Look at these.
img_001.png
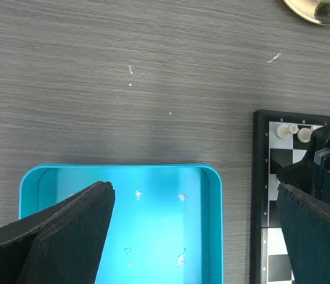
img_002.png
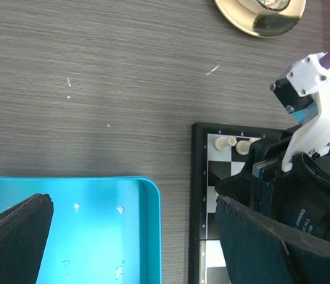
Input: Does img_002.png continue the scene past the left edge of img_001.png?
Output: no
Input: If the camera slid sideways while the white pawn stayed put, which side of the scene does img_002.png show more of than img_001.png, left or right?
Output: right
